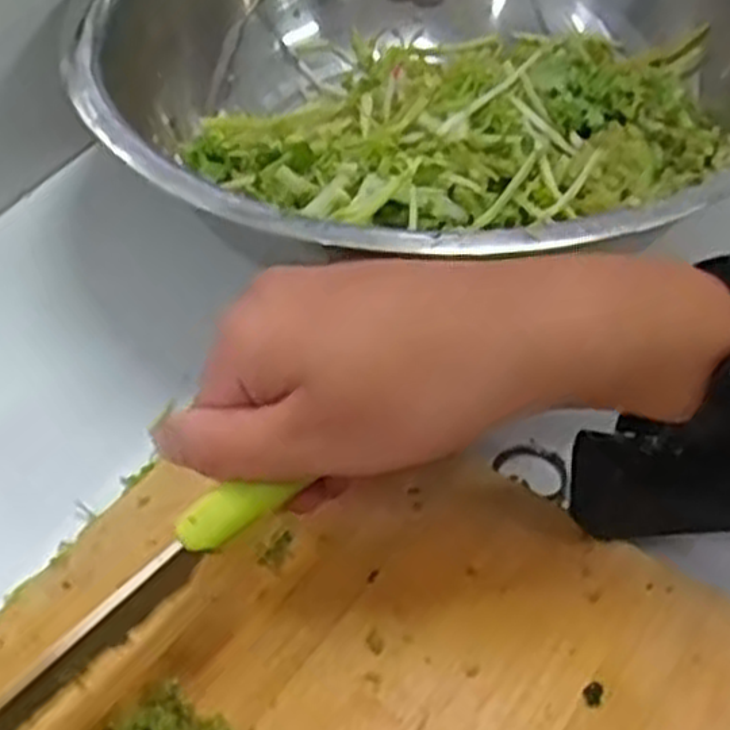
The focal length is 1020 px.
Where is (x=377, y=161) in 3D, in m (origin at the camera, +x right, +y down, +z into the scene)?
(0.005, -0.085, 0.425)

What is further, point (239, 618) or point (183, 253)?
point (183, 253)

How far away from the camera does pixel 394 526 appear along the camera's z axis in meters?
0.352

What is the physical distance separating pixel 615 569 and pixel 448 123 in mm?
204

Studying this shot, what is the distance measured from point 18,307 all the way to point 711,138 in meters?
0.319

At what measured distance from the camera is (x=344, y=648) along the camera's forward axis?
0.320m

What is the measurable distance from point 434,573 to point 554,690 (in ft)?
0.178

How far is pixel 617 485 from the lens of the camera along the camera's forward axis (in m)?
0.342

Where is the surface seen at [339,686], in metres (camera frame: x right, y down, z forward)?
(-0.008, 0.098, 0.311)

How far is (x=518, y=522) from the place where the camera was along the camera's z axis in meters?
0.353

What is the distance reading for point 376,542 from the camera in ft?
1.140

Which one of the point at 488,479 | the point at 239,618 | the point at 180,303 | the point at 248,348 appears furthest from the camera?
the point at 180,303

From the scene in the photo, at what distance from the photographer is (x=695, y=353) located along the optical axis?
0.963 feet

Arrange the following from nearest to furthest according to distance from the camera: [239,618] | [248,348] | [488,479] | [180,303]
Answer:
[248,348]
[239,618]
[488,479]
[180,303]

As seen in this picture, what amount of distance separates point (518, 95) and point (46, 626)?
0.288 m

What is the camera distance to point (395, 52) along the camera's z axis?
0.567 metres

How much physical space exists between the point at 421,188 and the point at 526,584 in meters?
0.166

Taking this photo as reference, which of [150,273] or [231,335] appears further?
[150,273]

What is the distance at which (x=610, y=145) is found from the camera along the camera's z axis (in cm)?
43.9

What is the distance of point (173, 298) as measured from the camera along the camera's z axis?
0.434 metres

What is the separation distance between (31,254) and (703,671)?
1.068 ft

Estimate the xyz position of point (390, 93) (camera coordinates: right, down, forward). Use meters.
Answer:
(0.012, -0.133, 0.496)

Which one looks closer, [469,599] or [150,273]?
[469,599]
